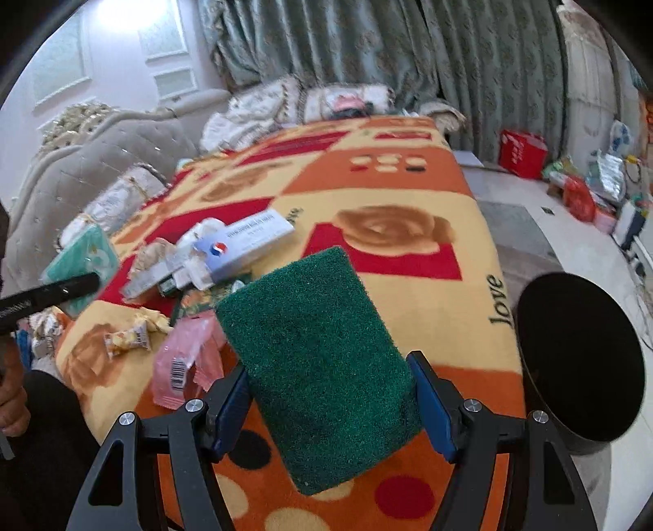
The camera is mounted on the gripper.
Find the depth of the spot at (260, 115). Answer in centimetres. Tell me briefly. About 149.2 cm.
Please determine how far apart the spot at (154, 311) and the spot at (513, 236) are. Answer in centimetres. Answer in a sentence. I get 131.7 cm.
The spot at (128, 382) closer than 8 cm to the lens? Return a boolean. false
